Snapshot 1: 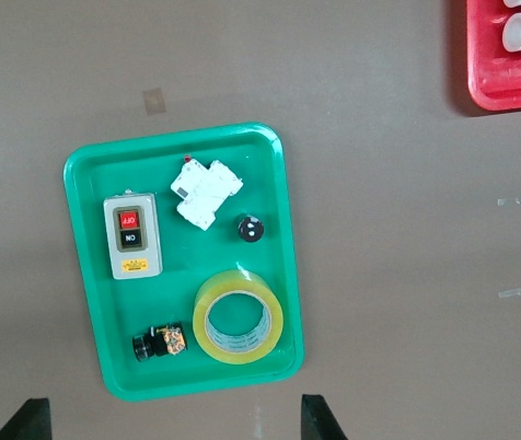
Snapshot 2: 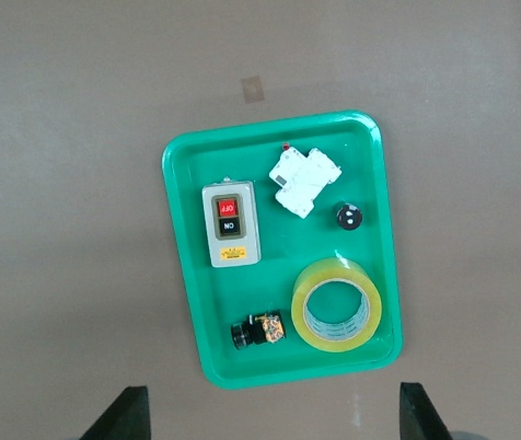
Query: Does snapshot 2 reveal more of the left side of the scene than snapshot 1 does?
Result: Yes
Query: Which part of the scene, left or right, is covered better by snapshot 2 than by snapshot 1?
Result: Left
